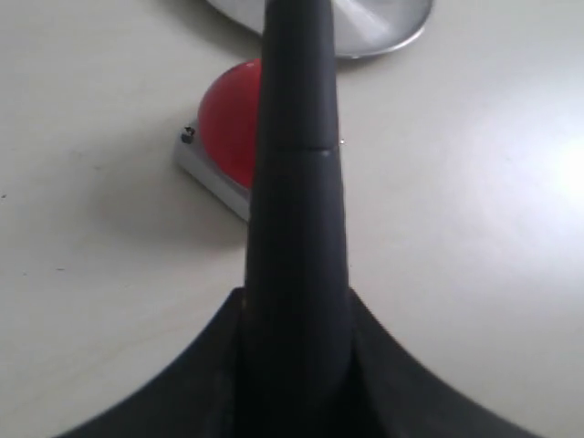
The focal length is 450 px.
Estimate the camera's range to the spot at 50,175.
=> About 0.279 meters
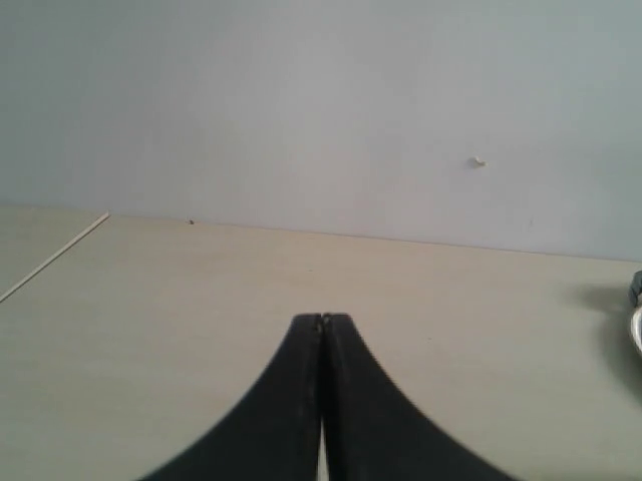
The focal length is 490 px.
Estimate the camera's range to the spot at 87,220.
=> About 0.714 meters
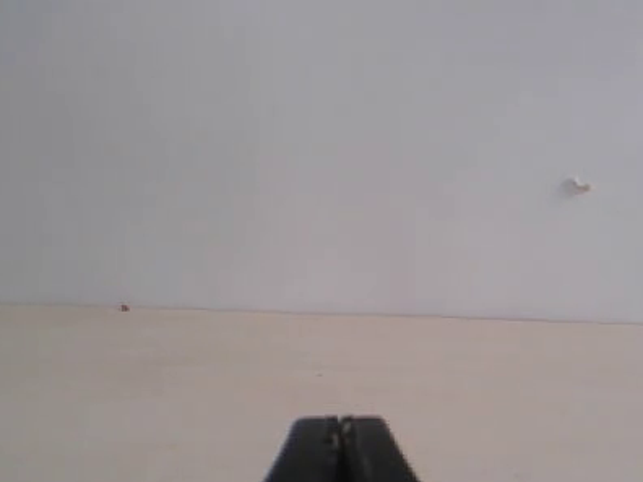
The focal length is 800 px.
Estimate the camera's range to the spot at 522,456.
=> About 0.512 meters
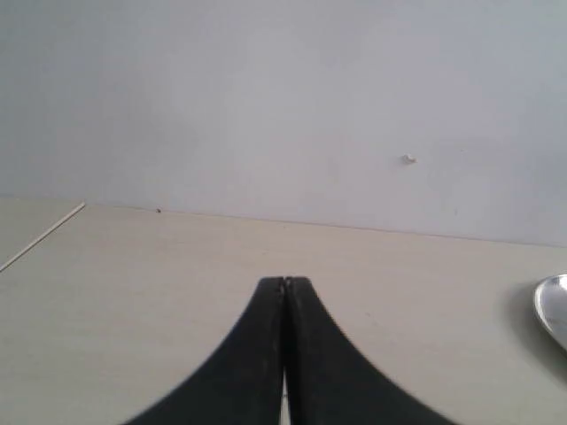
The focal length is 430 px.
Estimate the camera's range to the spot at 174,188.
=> About 0.697 meters
